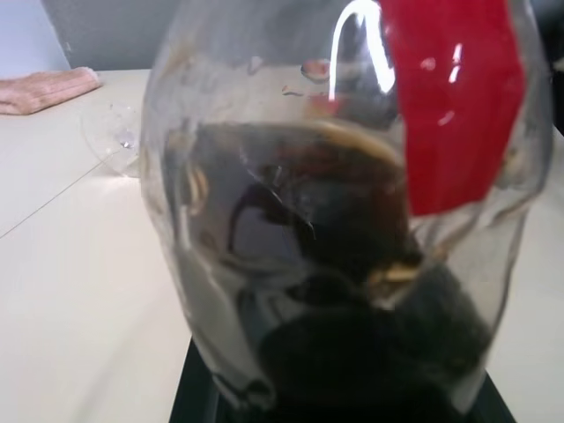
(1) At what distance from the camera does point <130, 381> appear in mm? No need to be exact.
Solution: 157 mm
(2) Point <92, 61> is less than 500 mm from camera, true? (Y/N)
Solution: N
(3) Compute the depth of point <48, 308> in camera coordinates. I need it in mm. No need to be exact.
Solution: 197 mm
